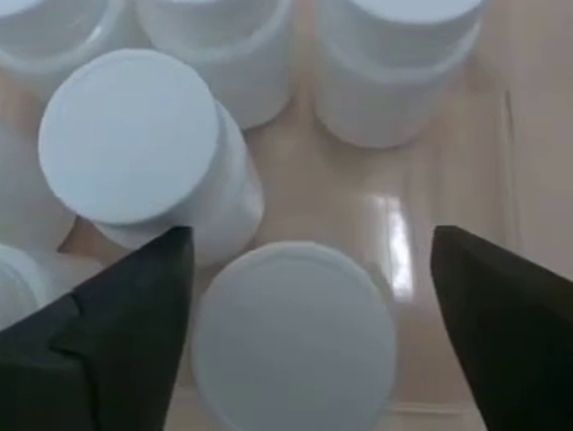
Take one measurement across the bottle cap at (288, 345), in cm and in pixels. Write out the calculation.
Actual span ≈ 3.5 cm
Endpoints: (192, 345), (396, 345)
Span in pixels = 396 - 192 = 204 px
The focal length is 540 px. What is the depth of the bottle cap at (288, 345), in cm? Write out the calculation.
Depth = focal length · actual span / span in pixels = 540 · 3.5 / 204 = 9.3 cm
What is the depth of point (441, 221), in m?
0.169
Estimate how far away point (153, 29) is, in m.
0.128
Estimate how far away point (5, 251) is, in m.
0.114
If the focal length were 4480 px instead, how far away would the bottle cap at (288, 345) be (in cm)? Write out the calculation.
Depth = focal length · actual span / span in pixels = 4480 · 3.5 / 204 = 76.9 cm
